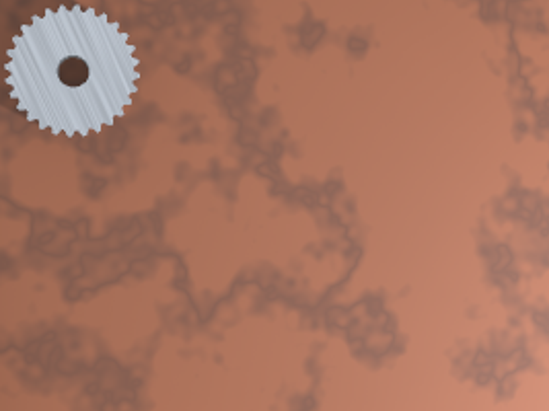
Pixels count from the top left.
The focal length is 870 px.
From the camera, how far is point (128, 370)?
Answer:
About 330 millimeters.
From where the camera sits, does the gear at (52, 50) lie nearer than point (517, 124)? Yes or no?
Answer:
Yes.
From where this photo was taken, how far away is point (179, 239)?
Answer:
About 328 millimeters.
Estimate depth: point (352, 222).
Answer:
About 342 millimeters.
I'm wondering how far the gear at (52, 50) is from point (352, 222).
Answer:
About 131 millimeters.
